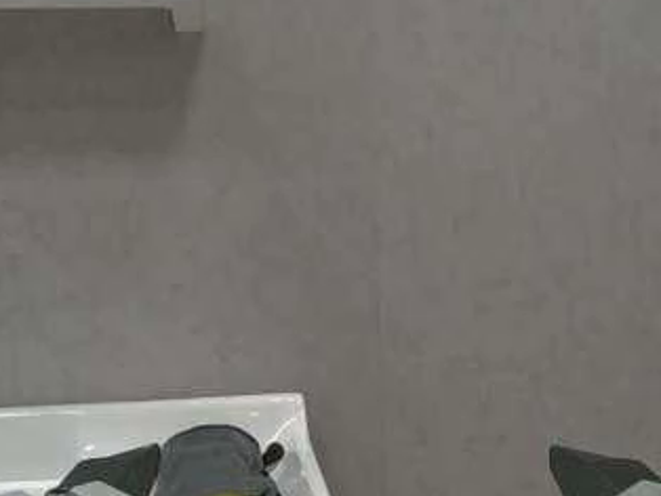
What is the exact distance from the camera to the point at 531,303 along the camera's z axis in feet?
2.845

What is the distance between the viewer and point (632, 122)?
34.46 inches

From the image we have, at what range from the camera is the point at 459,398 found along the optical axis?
862mm

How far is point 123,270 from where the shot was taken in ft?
2.640

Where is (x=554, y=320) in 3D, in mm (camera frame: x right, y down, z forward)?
(235, 77, 871)

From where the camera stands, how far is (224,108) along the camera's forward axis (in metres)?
0.816

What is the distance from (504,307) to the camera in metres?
0.864

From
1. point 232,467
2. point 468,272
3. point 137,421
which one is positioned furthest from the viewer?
point 468,272

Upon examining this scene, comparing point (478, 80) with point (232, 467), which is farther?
point (478, 80)

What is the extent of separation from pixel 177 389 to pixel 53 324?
0.137m

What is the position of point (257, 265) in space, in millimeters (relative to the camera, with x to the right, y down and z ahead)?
(-74, 19, 826)

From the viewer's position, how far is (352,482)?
33.34 inches

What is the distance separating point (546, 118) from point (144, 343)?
47.1cm

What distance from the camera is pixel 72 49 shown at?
0.793m

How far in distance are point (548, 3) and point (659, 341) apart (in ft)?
1.240

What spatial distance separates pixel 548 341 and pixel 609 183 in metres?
0.178

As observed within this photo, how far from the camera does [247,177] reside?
32.33 inches

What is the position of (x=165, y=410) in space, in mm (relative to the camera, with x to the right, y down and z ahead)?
(-160, 158, 788)

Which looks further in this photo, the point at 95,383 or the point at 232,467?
the point at 95,383

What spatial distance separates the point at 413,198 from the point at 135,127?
28.6 cm

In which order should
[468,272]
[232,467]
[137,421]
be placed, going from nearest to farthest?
[232,467], [137,421], [468,272]

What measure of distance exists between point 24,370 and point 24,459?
85 mm

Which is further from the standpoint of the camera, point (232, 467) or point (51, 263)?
point (51, 263)
